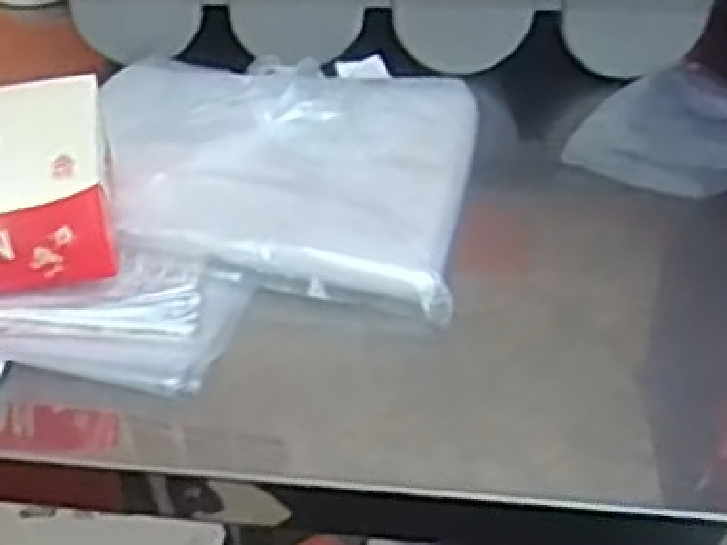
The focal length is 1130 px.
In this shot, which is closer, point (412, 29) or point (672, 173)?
point (672, 173)

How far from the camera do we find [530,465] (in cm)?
51.4

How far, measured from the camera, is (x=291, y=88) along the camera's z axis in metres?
0.748

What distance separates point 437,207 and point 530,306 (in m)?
0.079

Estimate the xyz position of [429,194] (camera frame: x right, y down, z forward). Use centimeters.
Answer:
(3.6, -4.5, 65.4)

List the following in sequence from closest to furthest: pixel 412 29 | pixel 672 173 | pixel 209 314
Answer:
pixel 209 314 < pixel 672 173 < pixel 412 29

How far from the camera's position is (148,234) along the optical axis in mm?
616

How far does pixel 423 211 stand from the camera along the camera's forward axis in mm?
642

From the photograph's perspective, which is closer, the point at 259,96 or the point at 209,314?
the point at 209,314

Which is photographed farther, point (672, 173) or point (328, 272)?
point (672, 173)

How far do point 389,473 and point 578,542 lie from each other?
88mm

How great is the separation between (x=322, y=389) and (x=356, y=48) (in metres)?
0.351

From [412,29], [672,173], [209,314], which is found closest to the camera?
[209,314]

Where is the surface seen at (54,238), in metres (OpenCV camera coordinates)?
(-0.151, -0.017, 0.538)

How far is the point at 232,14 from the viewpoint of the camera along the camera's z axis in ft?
2.699

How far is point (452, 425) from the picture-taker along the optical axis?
533mm

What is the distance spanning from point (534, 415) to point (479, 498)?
0.062m

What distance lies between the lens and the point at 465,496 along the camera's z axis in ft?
1.618

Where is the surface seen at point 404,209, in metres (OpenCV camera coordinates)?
(0.021, -0.036, 0.644)

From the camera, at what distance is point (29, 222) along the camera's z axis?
1.744 feet

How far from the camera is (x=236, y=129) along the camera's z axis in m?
0.703

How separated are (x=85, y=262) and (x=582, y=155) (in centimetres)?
34.5

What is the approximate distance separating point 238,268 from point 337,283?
2.12 inches
